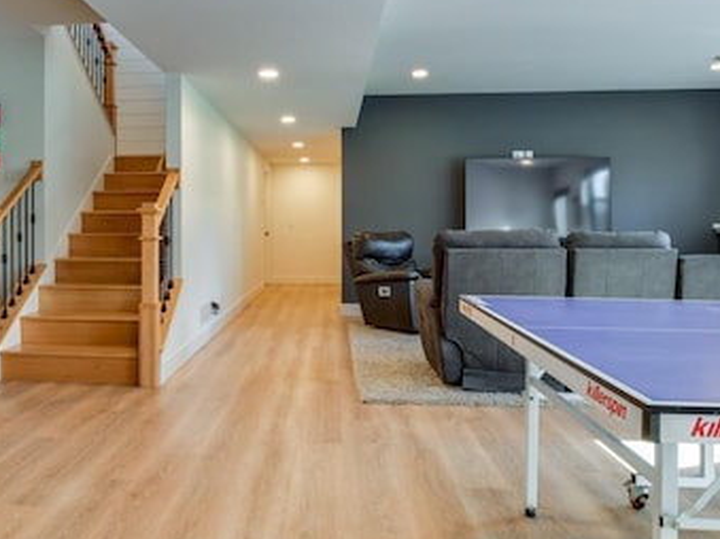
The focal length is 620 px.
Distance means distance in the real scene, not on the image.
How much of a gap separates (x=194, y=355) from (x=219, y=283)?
1446 millimetres

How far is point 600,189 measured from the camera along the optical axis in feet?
24.5

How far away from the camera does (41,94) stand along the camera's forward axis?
428 cm

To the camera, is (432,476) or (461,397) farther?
(461,397)

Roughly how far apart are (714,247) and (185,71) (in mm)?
6487

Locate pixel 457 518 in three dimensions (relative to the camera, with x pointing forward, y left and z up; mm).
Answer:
(2310, -317, -860)

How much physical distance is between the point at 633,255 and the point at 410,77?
333 centimetres

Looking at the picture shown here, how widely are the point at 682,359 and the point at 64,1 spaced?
387cm

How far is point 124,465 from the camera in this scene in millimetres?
2575

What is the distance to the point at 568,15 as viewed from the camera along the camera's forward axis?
4.73 metres

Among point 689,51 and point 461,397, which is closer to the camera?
point 461,397

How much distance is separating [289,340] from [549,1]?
11.0 feet

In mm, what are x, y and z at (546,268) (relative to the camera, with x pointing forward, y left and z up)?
(3946, -1086, 24)

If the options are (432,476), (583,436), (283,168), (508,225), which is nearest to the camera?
(432,476)

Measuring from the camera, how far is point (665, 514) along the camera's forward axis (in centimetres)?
130

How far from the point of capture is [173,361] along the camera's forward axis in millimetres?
4197

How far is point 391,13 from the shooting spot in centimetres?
441

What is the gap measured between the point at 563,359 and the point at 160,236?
9.96 feet

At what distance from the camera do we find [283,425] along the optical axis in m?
3.20

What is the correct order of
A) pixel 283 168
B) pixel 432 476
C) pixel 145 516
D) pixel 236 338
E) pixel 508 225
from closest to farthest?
pixel 145 516
pixel 432 476
pixel 236 338
pixel 508 225
pixel 283 168

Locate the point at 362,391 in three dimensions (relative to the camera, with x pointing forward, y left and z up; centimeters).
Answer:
(385, 2, -73)

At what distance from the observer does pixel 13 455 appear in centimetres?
259

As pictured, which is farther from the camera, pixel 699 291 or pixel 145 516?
pixel 699 291
